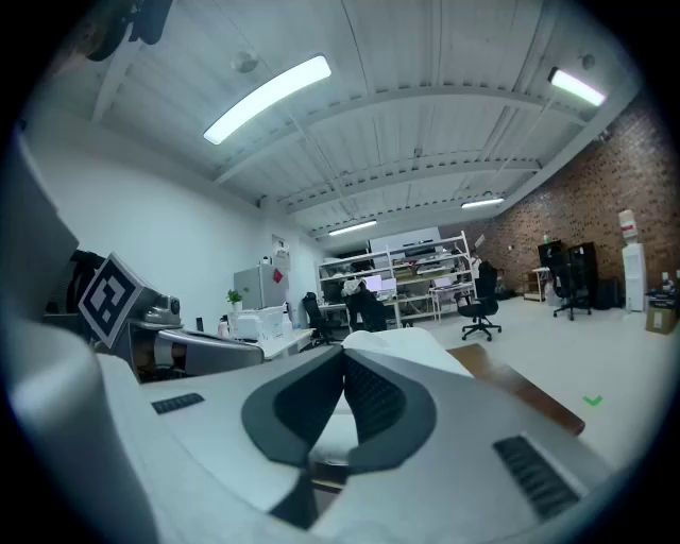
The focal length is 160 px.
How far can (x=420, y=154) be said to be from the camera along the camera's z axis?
1.962 m

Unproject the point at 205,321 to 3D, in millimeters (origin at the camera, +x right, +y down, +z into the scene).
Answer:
(-1490, 559, 1377)

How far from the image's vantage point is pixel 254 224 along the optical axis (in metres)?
2.377

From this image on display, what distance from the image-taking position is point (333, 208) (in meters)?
3.461

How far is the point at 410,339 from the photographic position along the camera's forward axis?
60.5 cm

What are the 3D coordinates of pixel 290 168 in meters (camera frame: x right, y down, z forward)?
(-0.751, -1.472, 2.022)

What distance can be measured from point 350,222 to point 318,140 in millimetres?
2739

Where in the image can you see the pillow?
(409,344)

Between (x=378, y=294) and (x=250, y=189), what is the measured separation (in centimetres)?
310.0

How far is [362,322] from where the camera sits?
2.423 m

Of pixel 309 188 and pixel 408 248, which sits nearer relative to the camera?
pixel 309 188

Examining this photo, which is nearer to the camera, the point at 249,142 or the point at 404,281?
the point at 249,142

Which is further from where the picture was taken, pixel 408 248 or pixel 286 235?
pixel 408 248

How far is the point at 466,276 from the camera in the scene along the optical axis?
3.601 meters

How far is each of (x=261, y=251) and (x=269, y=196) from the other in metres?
1.023

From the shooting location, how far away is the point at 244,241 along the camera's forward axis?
2140 mm

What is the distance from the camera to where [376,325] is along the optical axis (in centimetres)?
233.6

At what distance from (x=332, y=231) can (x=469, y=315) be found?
3.223 metres
